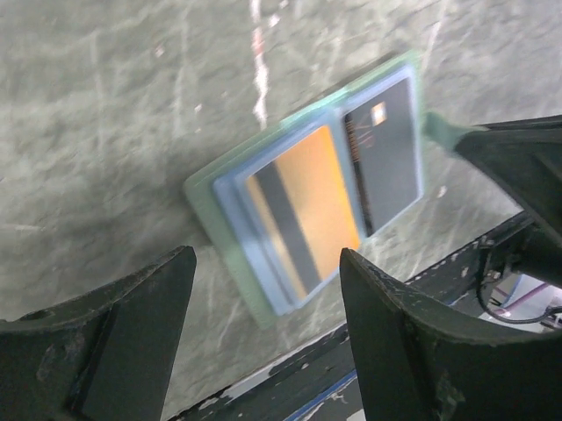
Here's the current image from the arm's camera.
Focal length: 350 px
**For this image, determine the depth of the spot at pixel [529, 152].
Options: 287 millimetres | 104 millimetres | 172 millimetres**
172 millimetres

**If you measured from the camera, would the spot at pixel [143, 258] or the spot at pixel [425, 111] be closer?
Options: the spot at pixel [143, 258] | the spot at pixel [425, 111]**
the spot at pixel [143, 258]

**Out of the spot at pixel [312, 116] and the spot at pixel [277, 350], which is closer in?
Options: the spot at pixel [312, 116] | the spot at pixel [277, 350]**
the spot at pixel [312, 116]

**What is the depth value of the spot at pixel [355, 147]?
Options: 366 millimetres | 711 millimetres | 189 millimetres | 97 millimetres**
189 millimetres

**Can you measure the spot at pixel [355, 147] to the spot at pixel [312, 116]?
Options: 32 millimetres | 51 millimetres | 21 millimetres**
32 millimetres

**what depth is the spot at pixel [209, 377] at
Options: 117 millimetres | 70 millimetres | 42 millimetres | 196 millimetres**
196 millimetres

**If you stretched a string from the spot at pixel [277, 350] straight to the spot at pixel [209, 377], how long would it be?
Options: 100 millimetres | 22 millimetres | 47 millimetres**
47 millimetres

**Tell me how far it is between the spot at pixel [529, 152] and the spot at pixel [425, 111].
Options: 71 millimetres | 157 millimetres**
71 millimetres

